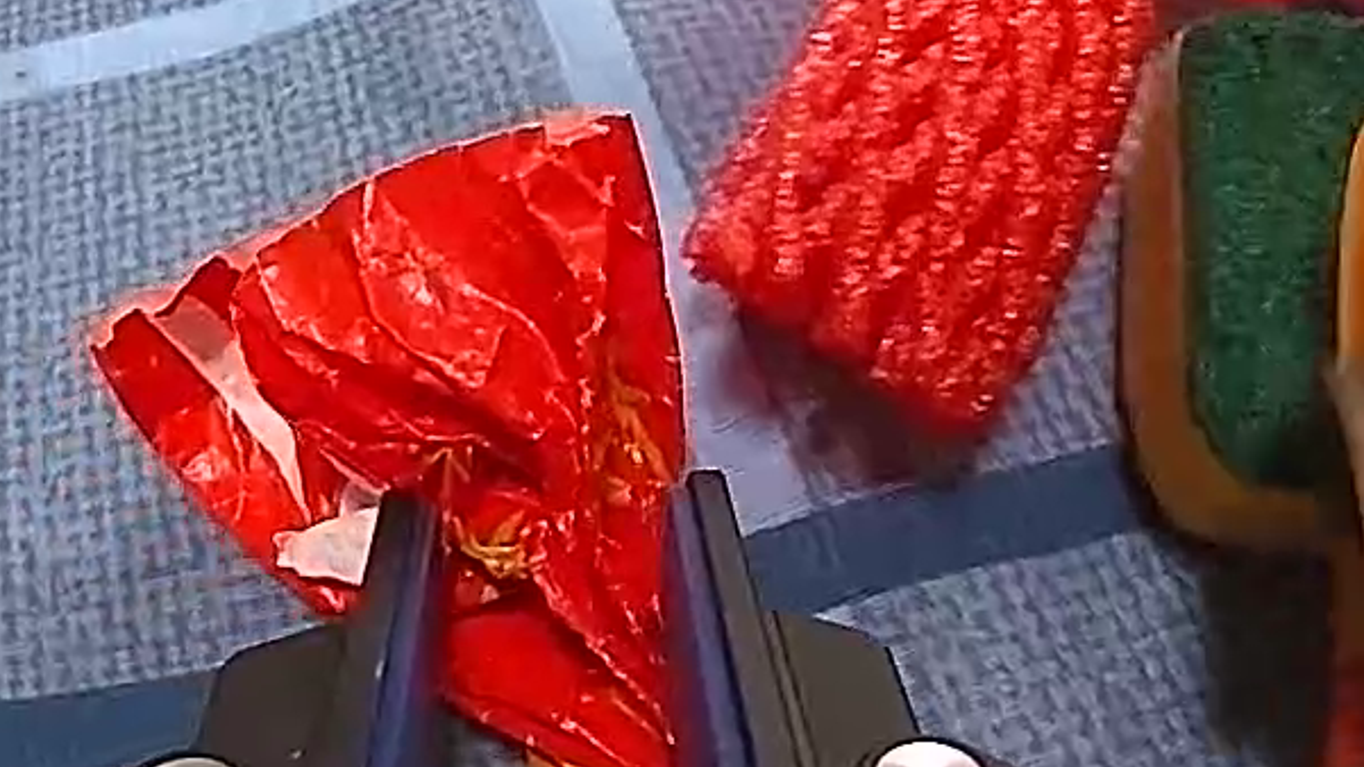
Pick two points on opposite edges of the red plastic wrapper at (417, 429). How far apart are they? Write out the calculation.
Real size ≈ 5.2 cm
Opposite edges: (347, 190), (509, 739)
Size in the image = √((509 − 347)² + (739 − 190)²) = 572 px
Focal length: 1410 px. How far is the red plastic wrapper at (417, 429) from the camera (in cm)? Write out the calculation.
Distance = focal length × real size / size in the image = 1410 × 5.2 / 572 = 12.8 cm
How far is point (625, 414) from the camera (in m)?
0.123
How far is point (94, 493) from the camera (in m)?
0.155
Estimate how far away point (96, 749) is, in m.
0.135
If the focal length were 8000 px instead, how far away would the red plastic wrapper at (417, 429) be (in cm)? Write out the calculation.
Distance = focal length × real size / size in the image = 8000 × 5.2 / 572 = 72.7 cm
